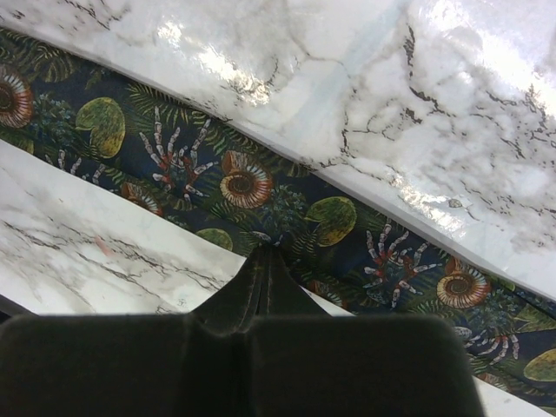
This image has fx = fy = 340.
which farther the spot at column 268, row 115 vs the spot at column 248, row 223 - The spot at column 248, row 223.
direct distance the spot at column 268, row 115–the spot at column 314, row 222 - 0.05 m.
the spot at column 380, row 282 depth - 0.14 m.
